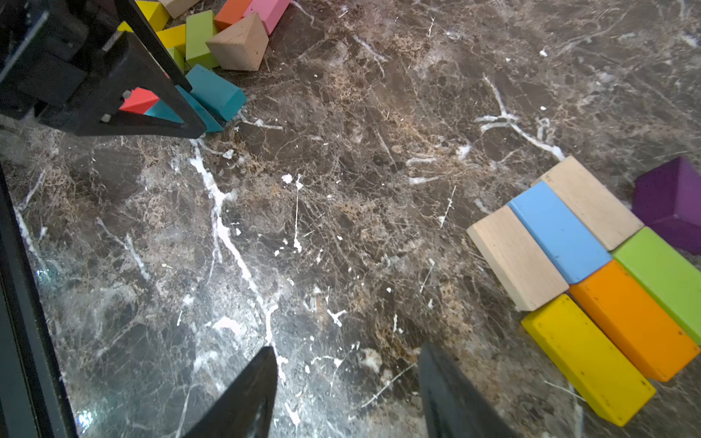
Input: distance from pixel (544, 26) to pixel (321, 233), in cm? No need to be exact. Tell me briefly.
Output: In the real scene, pixel (544, 26) and pixel (321, 233) are separated by 27 cm, point to point.
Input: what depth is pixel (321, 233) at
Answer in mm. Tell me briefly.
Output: The distance between the lens and pixel (321, 233) is 194 mm.
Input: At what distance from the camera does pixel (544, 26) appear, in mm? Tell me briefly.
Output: Pixel (544, 26) is at a depth of 230 mm.
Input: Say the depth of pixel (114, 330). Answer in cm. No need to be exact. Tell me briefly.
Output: Pixel (114, 330) sits 19 cm from the camera.
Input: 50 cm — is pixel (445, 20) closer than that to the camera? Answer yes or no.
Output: Yes
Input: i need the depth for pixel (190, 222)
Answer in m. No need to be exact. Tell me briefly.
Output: Pixel (190, 222) lies at roughly 0.21 m from the camera.
